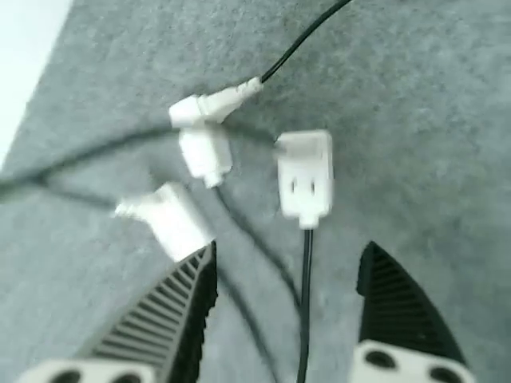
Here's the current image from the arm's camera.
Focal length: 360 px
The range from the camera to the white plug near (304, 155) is 19.5 centimetres.
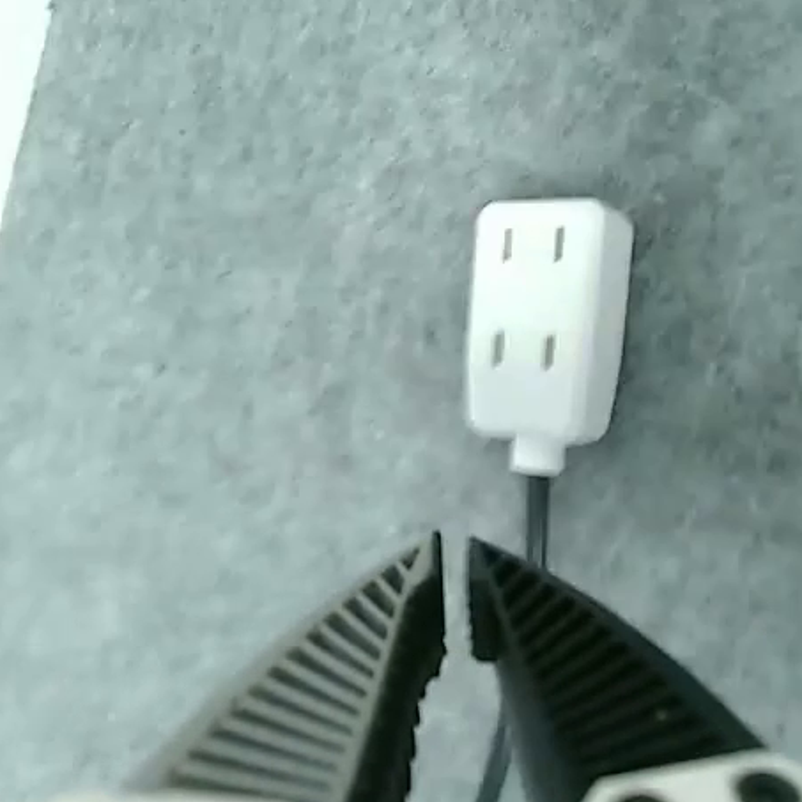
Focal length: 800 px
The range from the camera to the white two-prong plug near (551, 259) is 17.7 centimetres.
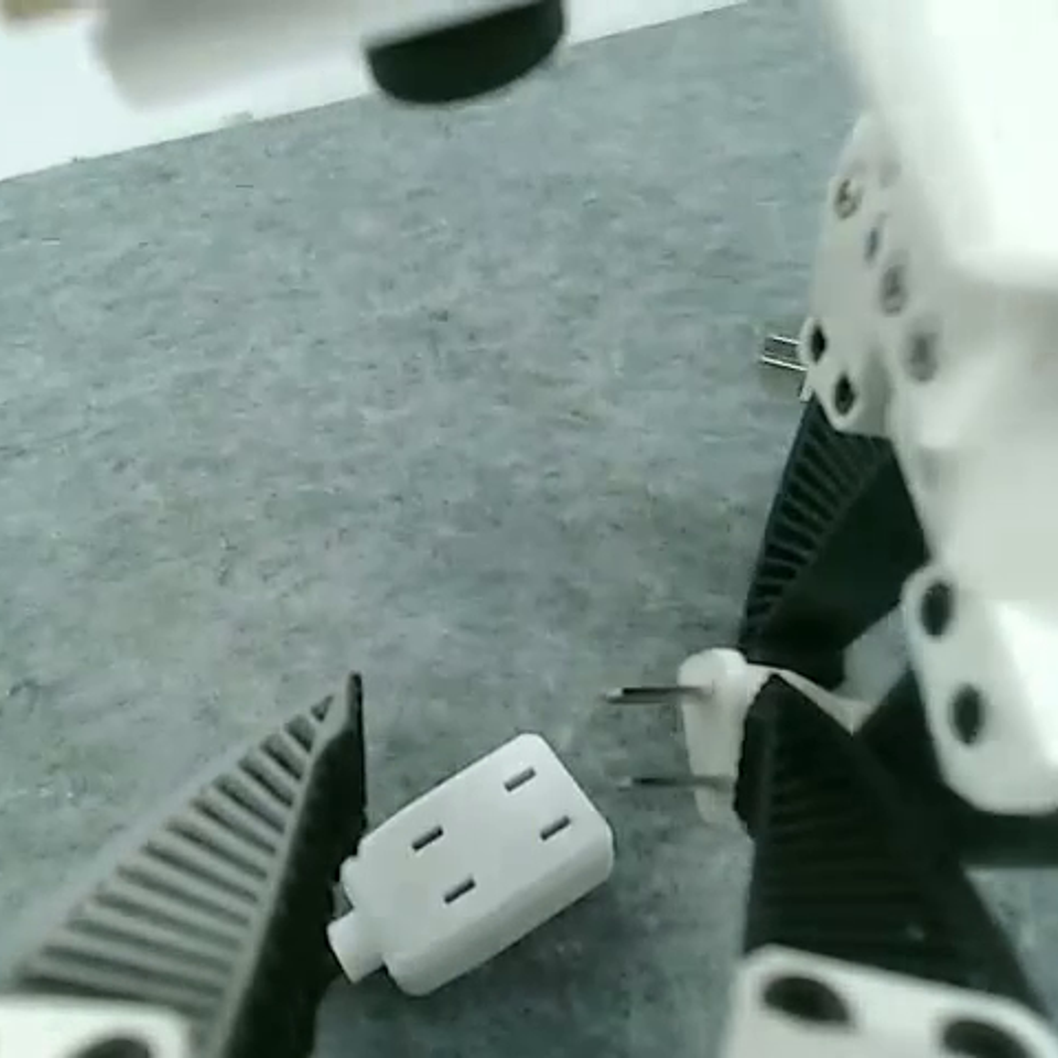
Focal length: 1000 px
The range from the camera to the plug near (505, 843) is 17.1 centimetres.
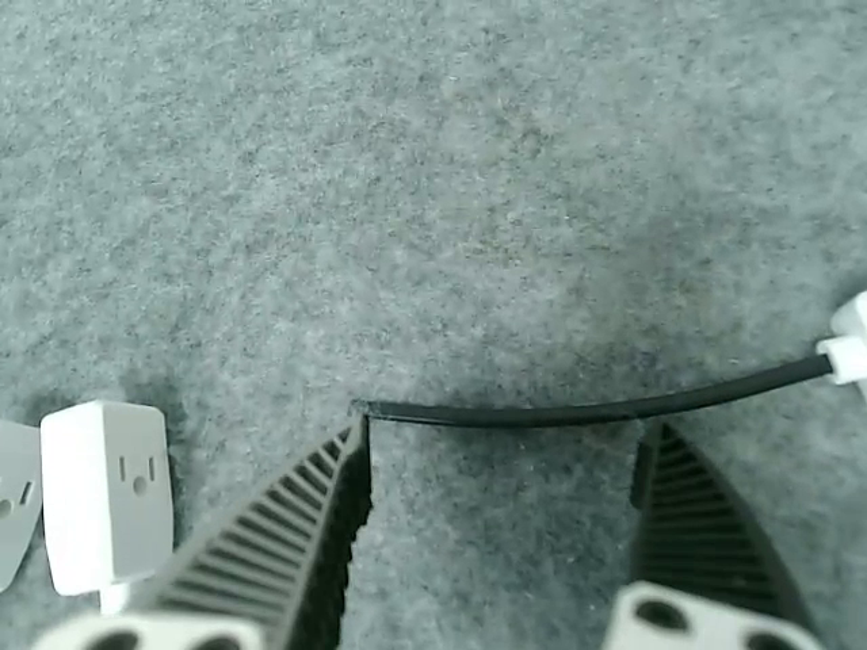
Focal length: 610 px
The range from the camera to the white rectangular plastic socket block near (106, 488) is 14.8 centimetres.
